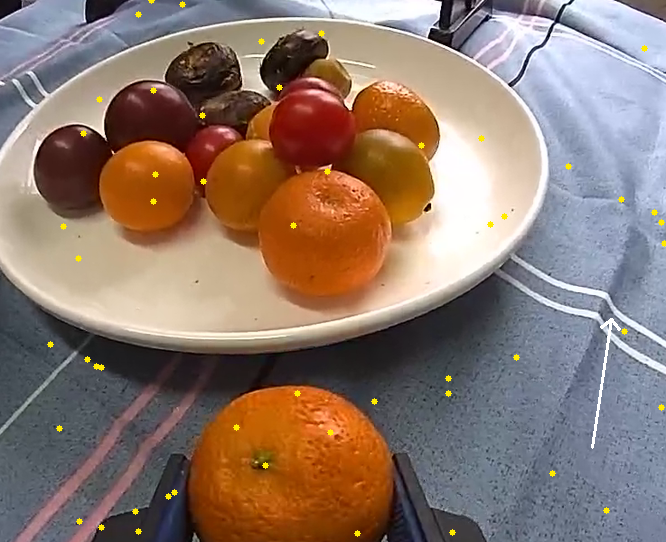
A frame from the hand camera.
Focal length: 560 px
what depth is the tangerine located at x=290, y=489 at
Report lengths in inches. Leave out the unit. 3.8
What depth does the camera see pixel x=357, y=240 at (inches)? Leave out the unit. 7.1
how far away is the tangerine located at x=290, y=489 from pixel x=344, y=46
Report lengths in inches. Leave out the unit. 11.3
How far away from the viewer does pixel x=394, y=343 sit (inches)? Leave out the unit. 7.7
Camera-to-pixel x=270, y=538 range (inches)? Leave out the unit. 3.7
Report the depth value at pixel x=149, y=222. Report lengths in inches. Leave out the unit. 8.4
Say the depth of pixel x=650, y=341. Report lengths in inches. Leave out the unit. 7.8
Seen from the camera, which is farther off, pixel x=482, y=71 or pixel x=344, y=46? pixel x=344, y=46
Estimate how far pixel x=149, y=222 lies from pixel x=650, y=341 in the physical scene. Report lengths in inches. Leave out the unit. 8.2
